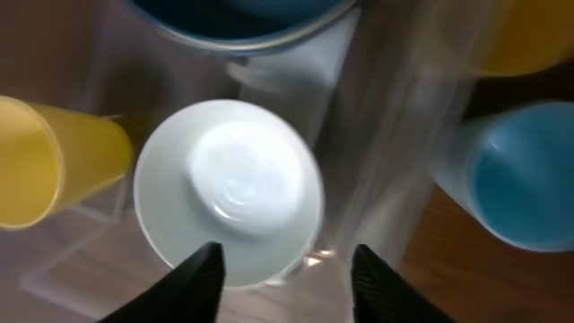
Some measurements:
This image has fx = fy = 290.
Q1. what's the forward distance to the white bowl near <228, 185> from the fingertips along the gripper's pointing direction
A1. 0.132 m

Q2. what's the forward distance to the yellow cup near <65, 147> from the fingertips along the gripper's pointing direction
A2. 0.085 m

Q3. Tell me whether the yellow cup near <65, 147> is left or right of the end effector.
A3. Left

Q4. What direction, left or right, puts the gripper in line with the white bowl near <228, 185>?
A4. Left

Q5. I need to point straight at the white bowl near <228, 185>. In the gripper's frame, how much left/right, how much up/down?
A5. Left: 0.046 m, then down: 0.044 m

